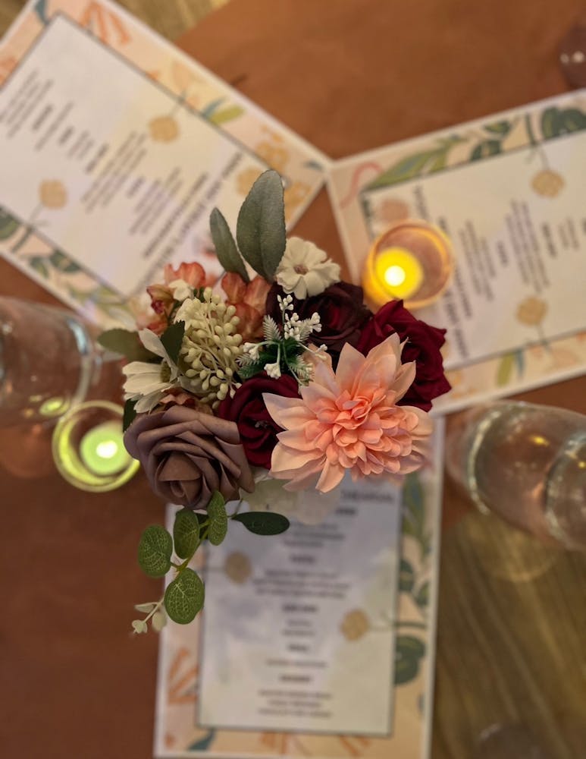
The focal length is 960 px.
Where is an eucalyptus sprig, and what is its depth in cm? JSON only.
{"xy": [183, 552], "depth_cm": 51.9}
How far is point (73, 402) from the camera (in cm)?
71.4
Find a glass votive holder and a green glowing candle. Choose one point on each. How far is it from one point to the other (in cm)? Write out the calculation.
Glass votive holder: pixel (92, 447), depth ≈ 71.8 cm
Green glowing candle: pixel (104, 449), depth ≈ 71.7 cm
Offset across the image ≈ 0.9 cm
Depth offset = 71.8 - 71.7 = 0.1 cm
Distance = √(offset across the image² + depth offset²) = √(0.9² + 0.1²) = 0.9 cm
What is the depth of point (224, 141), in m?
0.742
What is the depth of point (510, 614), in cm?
74.7
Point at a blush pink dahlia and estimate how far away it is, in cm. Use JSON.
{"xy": [349, 422], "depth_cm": 48.8}
